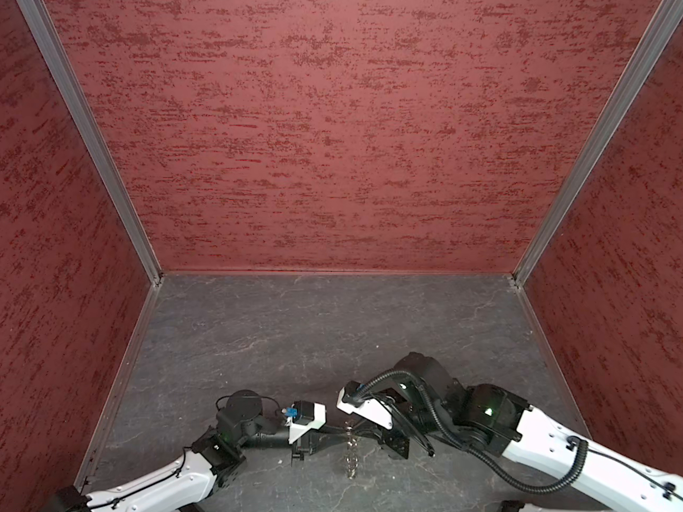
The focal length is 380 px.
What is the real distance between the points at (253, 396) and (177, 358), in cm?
49.5
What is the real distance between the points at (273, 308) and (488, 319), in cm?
64.2
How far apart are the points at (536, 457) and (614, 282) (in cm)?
62.7
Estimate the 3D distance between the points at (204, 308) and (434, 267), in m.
0.746
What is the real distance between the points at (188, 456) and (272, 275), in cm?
74.3
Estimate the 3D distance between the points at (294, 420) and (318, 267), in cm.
72.9
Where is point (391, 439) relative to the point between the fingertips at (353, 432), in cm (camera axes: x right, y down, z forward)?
5.2, -1.7, -9.0
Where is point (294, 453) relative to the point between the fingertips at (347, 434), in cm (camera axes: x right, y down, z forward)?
-9.1, 1.3, -5.6
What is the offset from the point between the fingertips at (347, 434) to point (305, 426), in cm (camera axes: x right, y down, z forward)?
-7.2, -4.0, -8.1
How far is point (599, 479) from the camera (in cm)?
43.0
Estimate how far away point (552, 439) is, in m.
0.465
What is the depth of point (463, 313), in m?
1.149
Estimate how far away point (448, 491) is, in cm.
82.5
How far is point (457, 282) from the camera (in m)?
1.230
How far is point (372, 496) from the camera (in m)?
0.816
